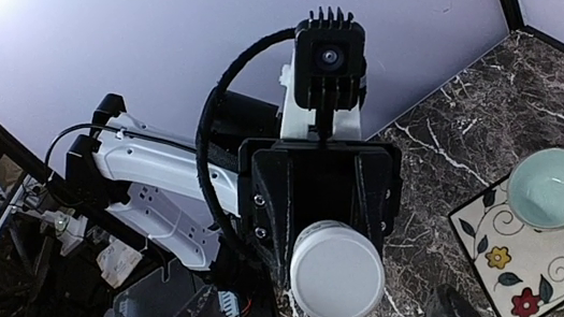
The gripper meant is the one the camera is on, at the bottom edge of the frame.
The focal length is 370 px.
Q1. From the tips of the fingers, how far forward along the approach axis is the white bottle cap at (x=336, y=268)? Give it in inches.
A1. approximately 0.5in

